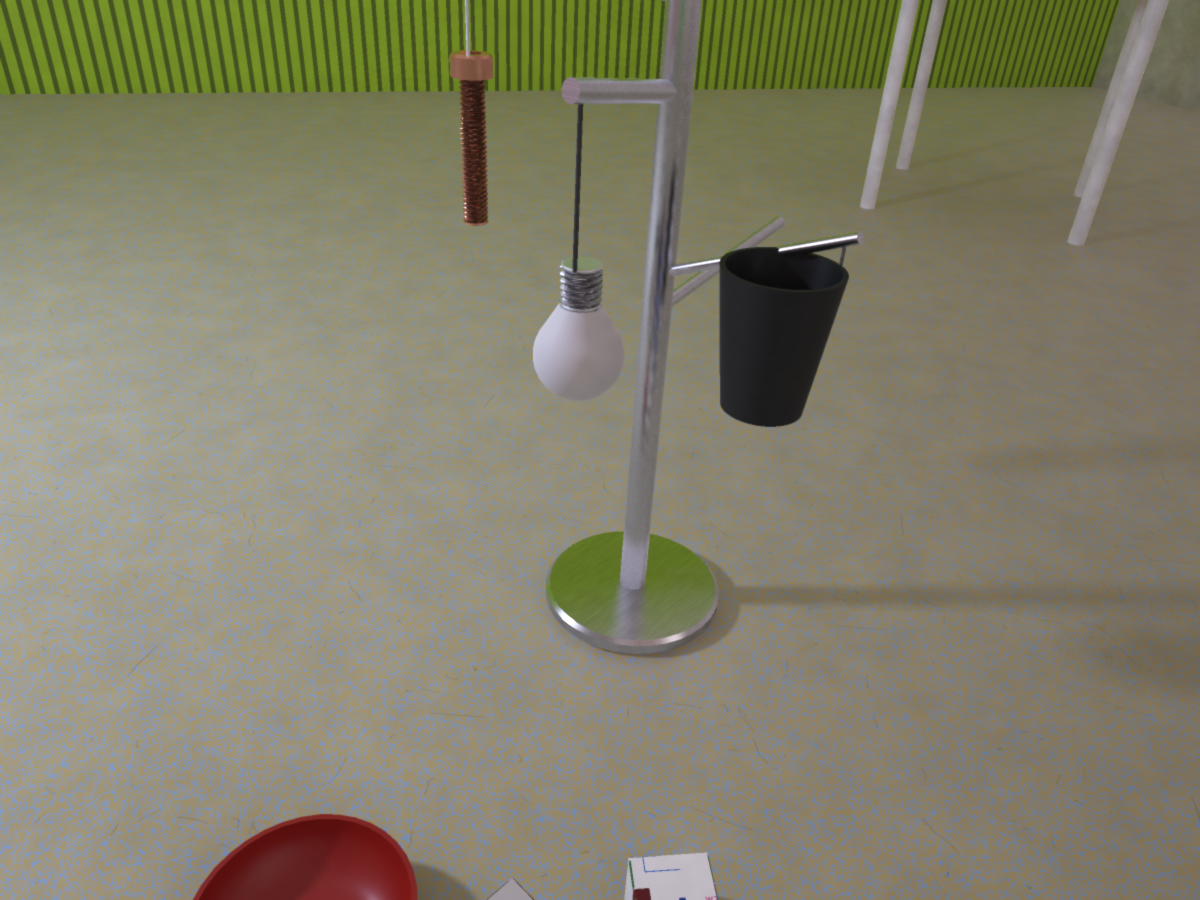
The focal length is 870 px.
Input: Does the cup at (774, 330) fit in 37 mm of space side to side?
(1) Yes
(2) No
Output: 2
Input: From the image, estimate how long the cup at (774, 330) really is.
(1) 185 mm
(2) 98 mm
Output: 2
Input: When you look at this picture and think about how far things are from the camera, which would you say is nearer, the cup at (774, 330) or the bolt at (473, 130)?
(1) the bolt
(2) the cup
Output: 2
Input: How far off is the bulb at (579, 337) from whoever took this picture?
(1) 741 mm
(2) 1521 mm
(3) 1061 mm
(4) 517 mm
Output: 4
